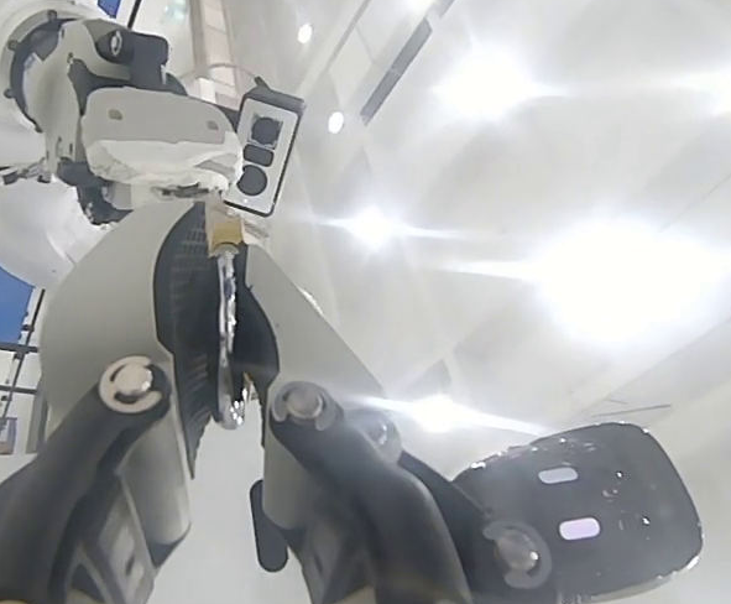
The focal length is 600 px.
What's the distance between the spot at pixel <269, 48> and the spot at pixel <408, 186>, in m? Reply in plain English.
It's about 3.15 m.
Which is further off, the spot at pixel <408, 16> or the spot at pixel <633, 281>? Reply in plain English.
The spot at pixel <408, 16>, it's more distant.
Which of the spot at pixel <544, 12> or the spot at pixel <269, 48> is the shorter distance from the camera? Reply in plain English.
The closer one is the spot at pixel <544, 12>.
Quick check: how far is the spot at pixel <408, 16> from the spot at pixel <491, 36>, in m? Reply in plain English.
Around 1.12 m, point to point.
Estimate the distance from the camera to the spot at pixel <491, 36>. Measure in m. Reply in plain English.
Approximately 4.62 m.
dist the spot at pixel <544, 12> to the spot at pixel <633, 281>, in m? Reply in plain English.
About 1.99 m apart.
